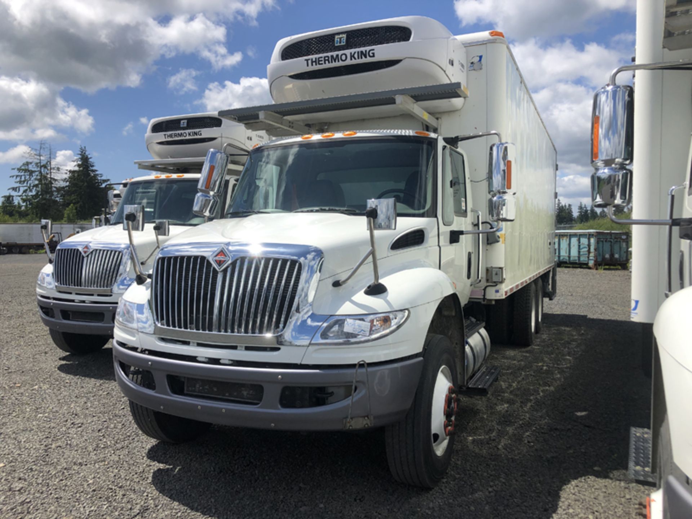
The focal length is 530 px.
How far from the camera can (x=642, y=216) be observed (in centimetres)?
421

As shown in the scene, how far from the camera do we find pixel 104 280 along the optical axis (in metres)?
6.65

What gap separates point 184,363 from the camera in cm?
331

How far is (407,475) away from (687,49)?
368cm

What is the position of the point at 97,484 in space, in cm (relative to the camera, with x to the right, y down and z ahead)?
(-172, 155, 369)

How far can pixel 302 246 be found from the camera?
130 inches

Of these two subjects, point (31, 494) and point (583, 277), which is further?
point (583, 277)

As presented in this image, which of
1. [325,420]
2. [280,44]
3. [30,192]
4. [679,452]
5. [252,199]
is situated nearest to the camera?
[679,452]

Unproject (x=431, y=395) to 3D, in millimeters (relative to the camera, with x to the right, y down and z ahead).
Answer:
(543, 861, 3389)

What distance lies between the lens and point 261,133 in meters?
9.02

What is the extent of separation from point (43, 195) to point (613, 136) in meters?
84.4

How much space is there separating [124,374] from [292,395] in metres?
1.36

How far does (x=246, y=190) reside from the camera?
189 inches

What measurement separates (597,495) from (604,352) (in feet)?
15.5

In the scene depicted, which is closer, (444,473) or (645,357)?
(444,473)

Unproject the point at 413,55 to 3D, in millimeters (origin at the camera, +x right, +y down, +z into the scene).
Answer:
(655, -1968, 5148)

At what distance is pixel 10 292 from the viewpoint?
14961 mm

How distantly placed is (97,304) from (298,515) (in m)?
4.42

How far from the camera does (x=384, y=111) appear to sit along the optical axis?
5.38 metres

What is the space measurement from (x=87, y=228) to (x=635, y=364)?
40683 mm

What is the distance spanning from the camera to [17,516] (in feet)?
10.8

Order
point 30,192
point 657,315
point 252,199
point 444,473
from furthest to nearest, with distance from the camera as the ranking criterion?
point 30,192 > point 252,199 > point 444,473 > point 657,315

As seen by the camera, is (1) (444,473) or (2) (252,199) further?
(2) (252,199)
